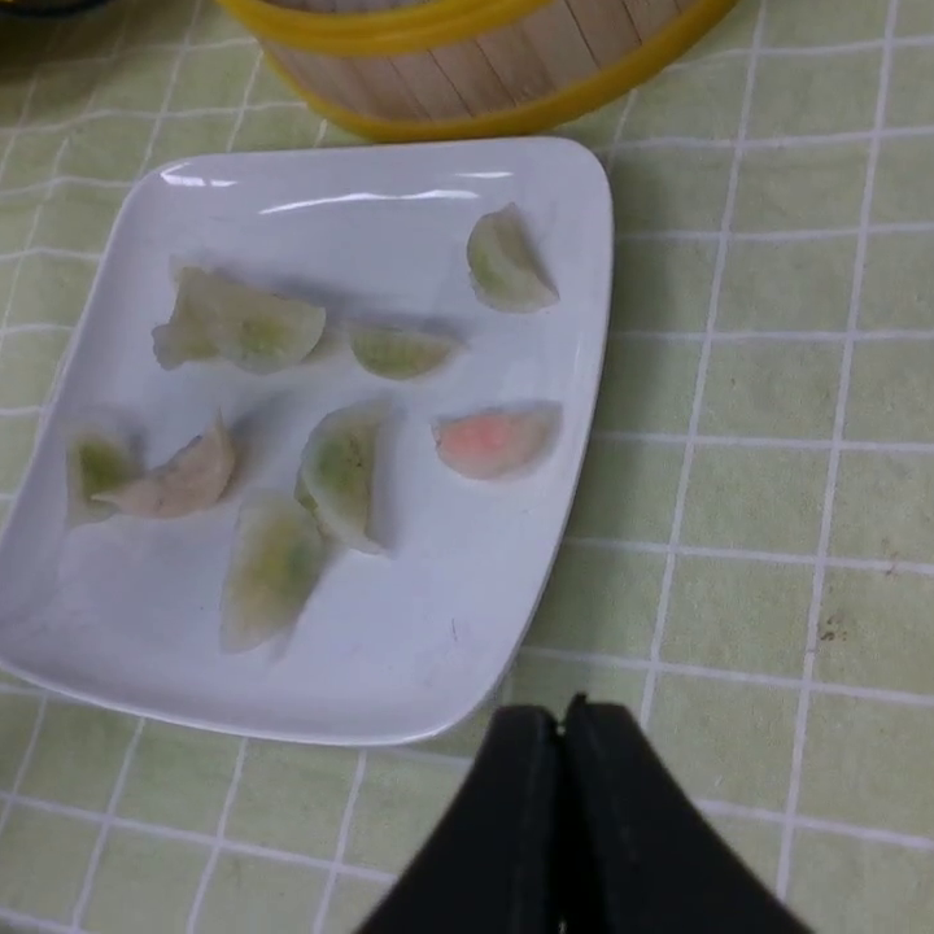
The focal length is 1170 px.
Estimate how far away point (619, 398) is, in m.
0.414
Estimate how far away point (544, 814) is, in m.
0.092
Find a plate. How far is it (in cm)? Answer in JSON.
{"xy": [331, 225], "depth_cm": 49.5}
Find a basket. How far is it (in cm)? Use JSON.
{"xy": [435, 69], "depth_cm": 44.1}
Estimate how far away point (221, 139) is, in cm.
54.8
